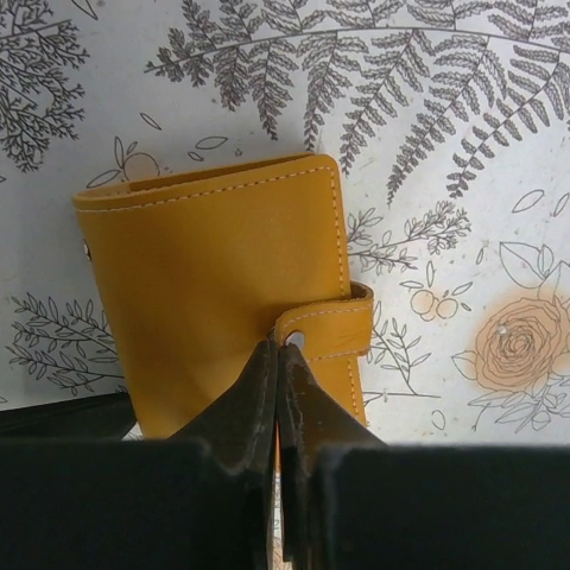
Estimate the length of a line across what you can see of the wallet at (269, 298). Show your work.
Actual size ≈ 8.0 cm
Endpoints: (109, 324), (360, 284)
Size in the image = √((360 − 109)² + (324 − 284)²) = 254 px
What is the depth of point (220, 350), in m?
0.158
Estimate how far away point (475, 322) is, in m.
0.191
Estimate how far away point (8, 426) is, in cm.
13.7
